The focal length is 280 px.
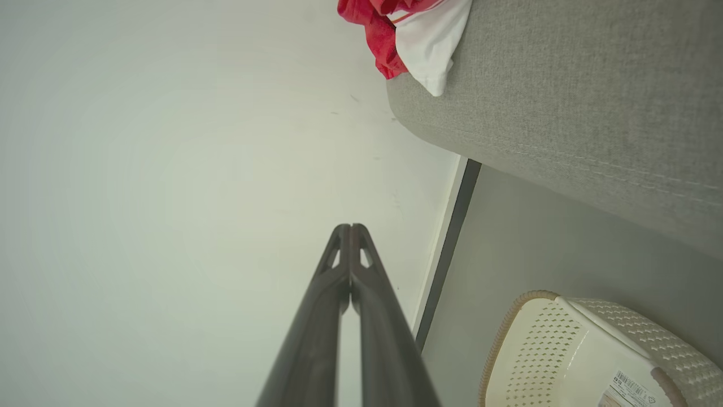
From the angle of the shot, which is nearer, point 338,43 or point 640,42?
point 640,42

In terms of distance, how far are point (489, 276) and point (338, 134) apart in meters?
0.493

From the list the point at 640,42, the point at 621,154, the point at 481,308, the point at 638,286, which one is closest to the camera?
the point at 640,42

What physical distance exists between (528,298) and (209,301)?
748 millimetres

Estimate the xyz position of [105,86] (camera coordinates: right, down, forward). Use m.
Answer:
(-0.474, -0.260, 0.482)

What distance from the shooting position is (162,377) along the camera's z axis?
2.722 feet

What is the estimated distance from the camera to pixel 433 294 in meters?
0.850

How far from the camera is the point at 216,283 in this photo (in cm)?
71.5

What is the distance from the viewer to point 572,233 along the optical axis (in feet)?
1.531

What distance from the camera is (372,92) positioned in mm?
570

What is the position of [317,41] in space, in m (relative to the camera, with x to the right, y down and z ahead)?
(-0.082, -0.352, 0.514)

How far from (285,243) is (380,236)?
0.247 meters

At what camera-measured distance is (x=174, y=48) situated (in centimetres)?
47.9

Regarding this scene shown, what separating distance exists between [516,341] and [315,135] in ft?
1.791

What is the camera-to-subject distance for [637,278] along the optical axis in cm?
37.1

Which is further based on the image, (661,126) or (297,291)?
(297,291)

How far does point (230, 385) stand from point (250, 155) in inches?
30.68

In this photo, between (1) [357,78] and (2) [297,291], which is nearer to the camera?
(1) [357,78]

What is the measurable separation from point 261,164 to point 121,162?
280 millimetres

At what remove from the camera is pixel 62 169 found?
0.526 m

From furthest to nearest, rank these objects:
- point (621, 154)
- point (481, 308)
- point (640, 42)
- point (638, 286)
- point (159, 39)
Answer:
point (481, 308) > point (159, 39) > point (638, 286) > point (621, 154) > point (640, 42)

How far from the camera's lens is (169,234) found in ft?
2.077

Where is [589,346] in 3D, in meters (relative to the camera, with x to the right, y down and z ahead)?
(0.375, 0.198, 0.428)
